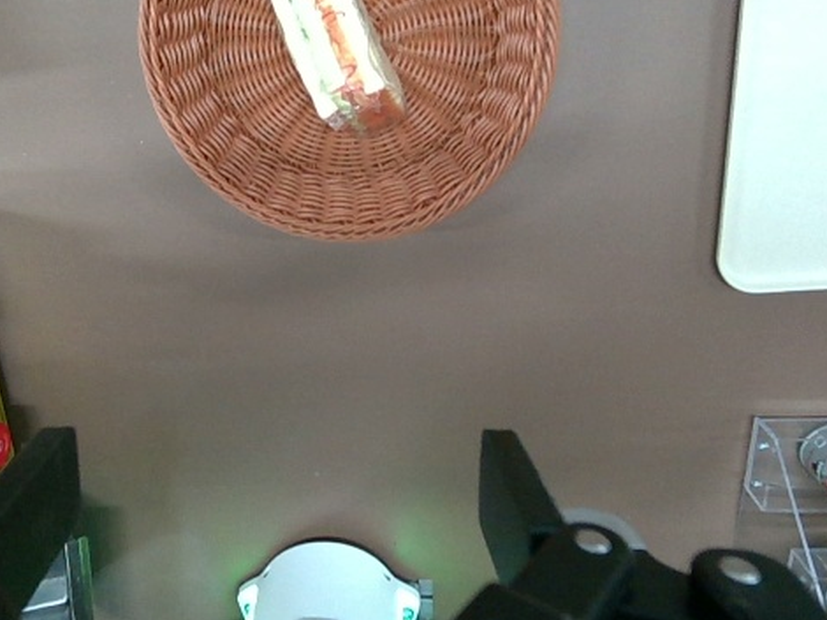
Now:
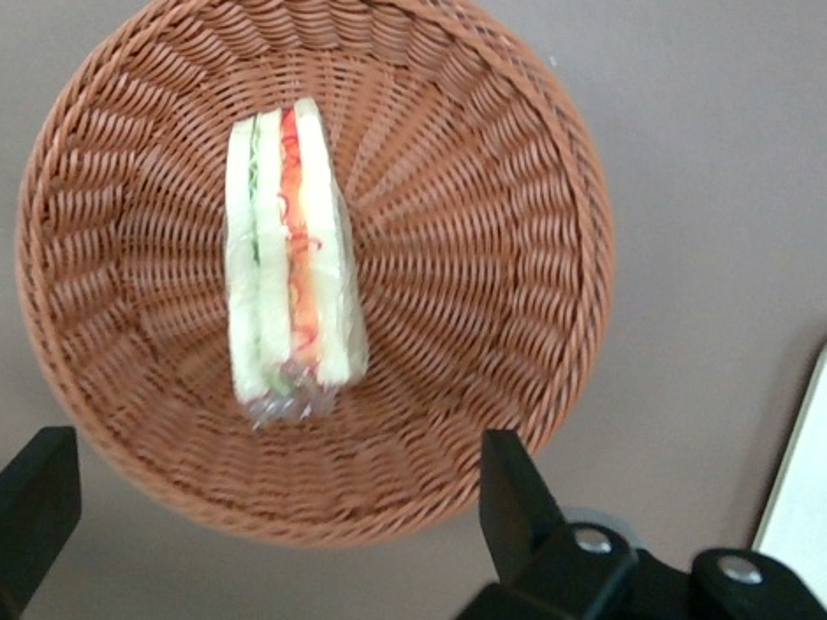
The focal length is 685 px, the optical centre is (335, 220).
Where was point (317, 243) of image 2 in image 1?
[342, 13]
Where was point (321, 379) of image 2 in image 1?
[368, 90]
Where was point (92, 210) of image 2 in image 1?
[188, 55]
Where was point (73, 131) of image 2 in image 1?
out of view
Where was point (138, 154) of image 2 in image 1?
[205, 7]
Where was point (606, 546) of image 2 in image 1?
on the gripper
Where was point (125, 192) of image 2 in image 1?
[205, 38]
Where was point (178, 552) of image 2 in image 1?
[320, 282]
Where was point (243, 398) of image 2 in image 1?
[325, 118]
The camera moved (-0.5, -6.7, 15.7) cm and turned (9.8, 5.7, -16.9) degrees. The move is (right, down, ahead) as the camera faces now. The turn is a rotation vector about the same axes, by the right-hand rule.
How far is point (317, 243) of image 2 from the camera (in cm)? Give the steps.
Match in image 1: (342, 13)
Lens distortion: small
Corrected for the turn = (342, 13) rotated by (-9.8, -5.7, 16.9) degrees = (317, 135)
Parallax in y = 135 - 243 = -108 px
Pixels from centre = 135 - 220 = -85 px
Depth = (focal length × move down - pixels from centre × move ahead) / parallax = (685 × (-6.7) - (-85) × 15.7) / (-108) = (-4589.5 - (-1334.5)) / (-108) = -3255 / (-108) = 30.1 cm
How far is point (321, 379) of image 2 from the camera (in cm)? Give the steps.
Match in image 1: (368, 90)
Lens distortion: small
Corrected for the turn = (368, 90) rotated by (-9.8, -5.7, 16.9) degrees = (319, 212)
Parallax in y = 212 - 379 = -167 px
Pixels from centre = 212 - 220 = -8 px
Depth = (focal length × move down - pixels from centre × move ahead) / parallax = (685 × (-6.7) - (-8) × 15.7) / (-167) = (-4589.5 - (-125.6)) / (-167) = -4463.9 / (-167) = 26.7 cm
